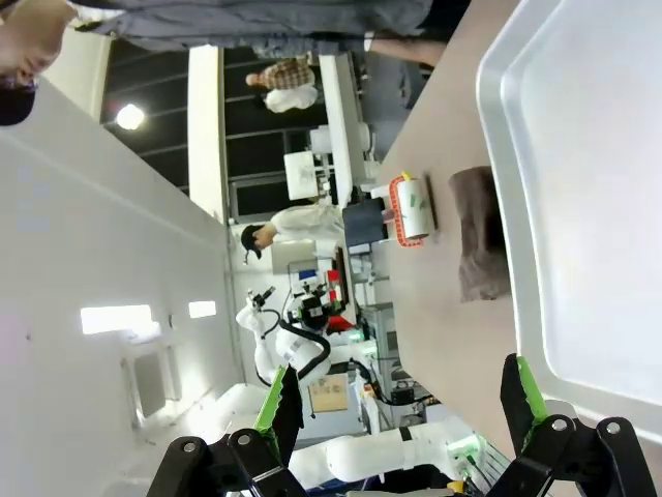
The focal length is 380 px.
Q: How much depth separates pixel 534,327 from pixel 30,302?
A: 4.1ft
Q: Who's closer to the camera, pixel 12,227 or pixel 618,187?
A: Pixel 618,187
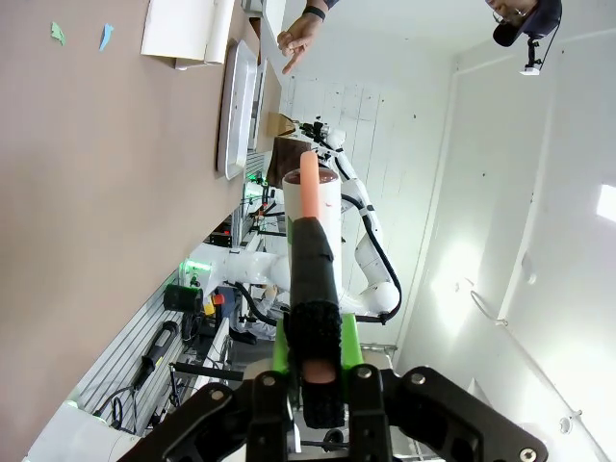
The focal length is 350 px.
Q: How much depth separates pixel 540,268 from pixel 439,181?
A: 6.9ft
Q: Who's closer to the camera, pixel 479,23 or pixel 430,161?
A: Pixel 479,23
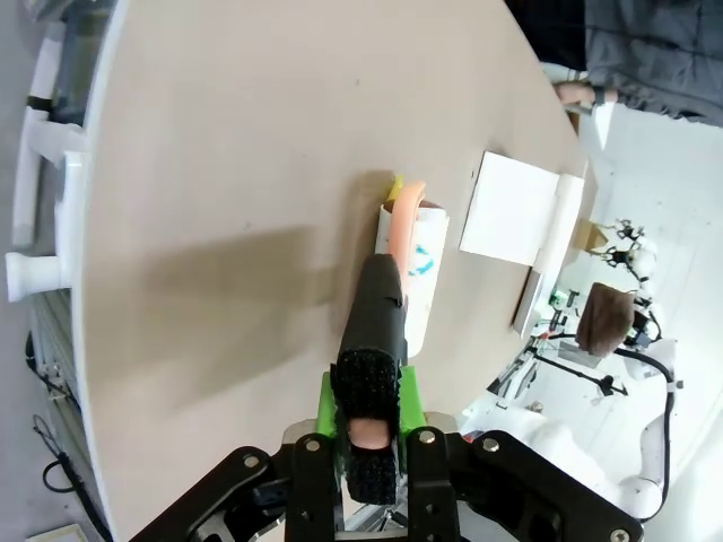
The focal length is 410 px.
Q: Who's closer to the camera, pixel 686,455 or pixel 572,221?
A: Pixel 572,221
